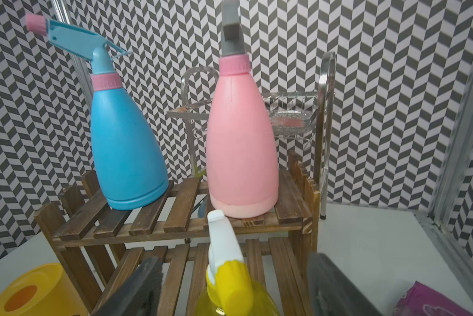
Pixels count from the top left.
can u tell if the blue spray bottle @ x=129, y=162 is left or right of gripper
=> left
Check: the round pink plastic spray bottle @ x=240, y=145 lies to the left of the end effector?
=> No.
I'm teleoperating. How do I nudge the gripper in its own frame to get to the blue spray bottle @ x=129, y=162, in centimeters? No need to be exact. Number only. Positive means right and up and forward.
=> [-11, -3, 14]
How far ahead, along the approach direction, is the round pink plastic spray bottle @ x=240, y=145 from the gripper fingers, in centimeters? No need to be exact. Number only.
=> 11
